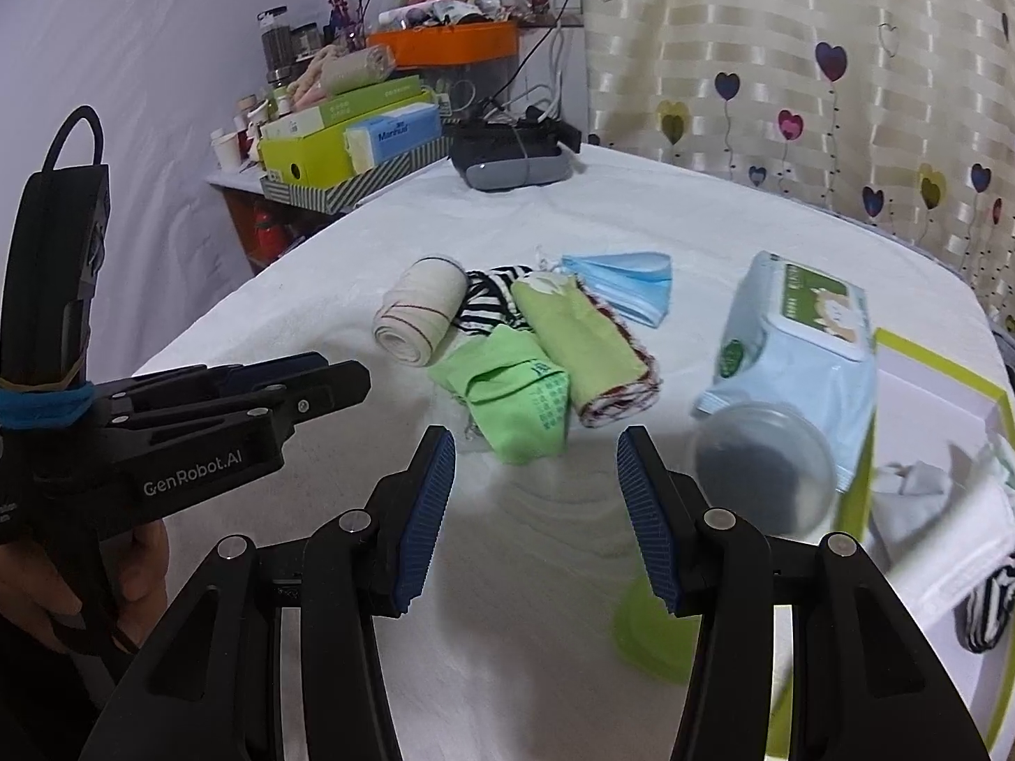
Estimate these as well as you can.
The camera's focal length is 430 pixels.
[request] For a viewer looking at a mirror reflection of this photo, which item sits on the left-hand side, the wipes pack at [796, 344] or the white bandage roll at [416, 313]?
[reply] the wipes pack
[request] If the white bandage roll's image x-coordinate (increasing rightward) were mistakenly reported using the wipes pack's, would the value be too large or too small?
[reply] too large
